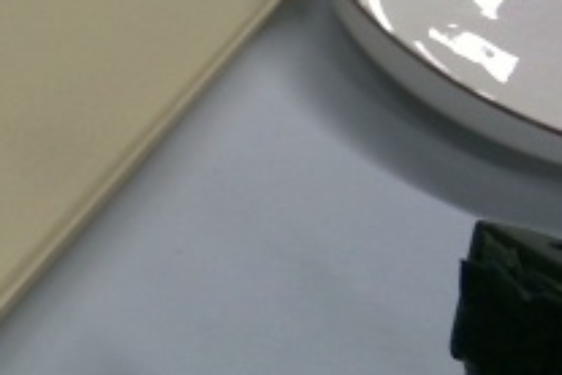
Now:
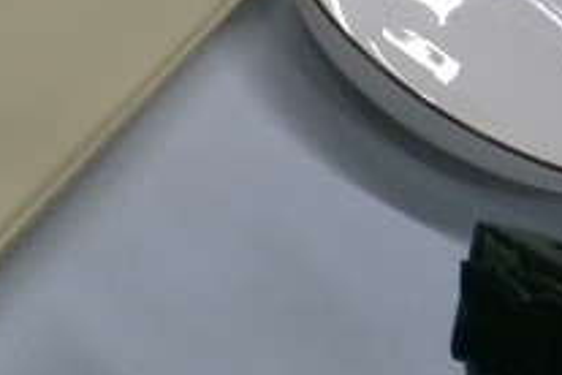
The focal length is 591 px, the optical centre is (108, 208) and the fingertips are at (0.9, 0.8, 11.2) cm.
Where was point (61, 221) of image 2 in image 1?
[106, 227]
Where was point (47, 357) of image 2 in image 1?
[94, 360]
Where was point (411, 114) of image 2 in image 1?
[462, 108]
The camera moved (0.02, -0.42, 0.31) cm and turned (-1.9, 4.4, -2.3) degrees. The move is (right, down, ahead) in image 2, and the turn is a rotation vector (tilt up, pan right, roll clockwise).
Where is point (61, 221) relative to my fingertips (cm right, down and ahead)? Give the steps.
Match in image 1: (106, 227)
Lens distortion: small
With the camera's turn undone = (106, 227) rotated by (1.9, -4.4, 2.3) degrees = (60, 206)
Parallax in y = 206 − 221 = -15 px
Pixels from centre = 206 − 208 = -2 px
Depth = (focal length × move down − pixels from centre × move ahead) ÷ parallax = (591 × (-0.42) − (-2) × 0.31) ÷ (-15) = (-248.22 − (-0.62)) ÷ (-15) = -247.6 ÷ (-15) = 16.5 cm
Right of the camera = (x − centre x) × depth ÷ focal length = (61 − 108) × 16.5 ÷ 591 = -1.3 cm
Down from the camera = (y − centre y) × depth ÷ focal length = (221 − 208) × 16.5 ÷ 591 = 0.4 cm
From the fingertips = (right, down, depth) − fingertips = (-1.3, 0.4, 16.5) − (0.9, 0.8, 11.2) = (-2.2, -0.4, 5.3) cm
Would the fingertips close on that exact spot? no
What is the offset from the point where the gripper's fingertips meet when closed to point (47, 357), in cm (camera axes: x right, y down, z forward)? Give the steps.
Match in image 1: (94, 360)
Lens distortion: small
With the camera's turn undone = (94, 360) rotated by (1.9, -4.4, 2.3) degrees = (43, 338)
Parallax in y = 338 − 357 = -19 px
Pixels from centre = 338 − 208 = 130 px
Depth = (focal length × move down − pixels from centre × move ahead) ÷ parallax = (591 × (-0.42) − 130 × 0.31) ÷ (-19) = (-248.22 − 40.3) ÷ (-19) = -288.52 ÷ (-19) = 15.2 cm
Right of the camera = (x − centre x) × depth ÷ focal length = (47 − 108) × 15.2 ÷ 591 = -1.6 cm
Down from the camera = (y − centre y) × depth ÷ focal length = (357 − 208) × 15.2 ÷ 591 = 3.8 cm
From the fingertips = (right, down, depth) − fingertips = (-1.6, 3.8, 15.2) − (0.9, 0.8, 11.2) = (-2.5, 3.0, 4.0) cm
Would the fingertips close on that exact spot? no
